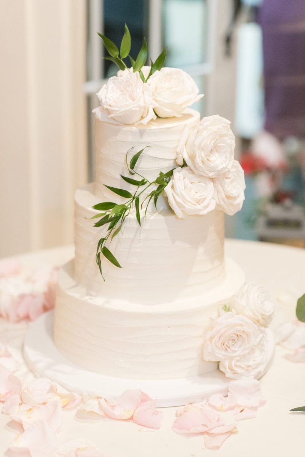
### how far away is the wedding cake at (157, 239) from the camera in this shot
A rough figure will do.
117 centimetres.

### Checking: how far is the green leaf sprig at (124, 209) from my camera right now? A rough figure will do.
115 centimetres.

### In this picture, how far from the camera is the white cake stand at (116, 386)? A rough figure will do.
118 centimetres.

